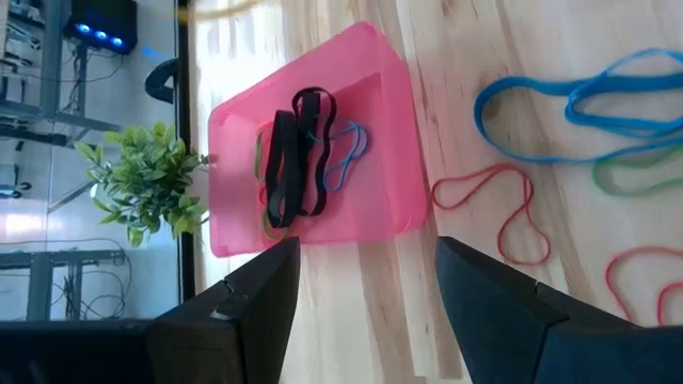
**Question:** As the camera sees it, are both 'the gripper isn't right of the green potted plant' and 'the green potted plant isn't left of the gripper' true?
A: yes B: no
**Answer:** B

**Question:** Compared with the spot now at the image centre, does the green potted plant slip out of the picture later or earlier when the camera turns right?
A: earlier B: later
**Answer:** A

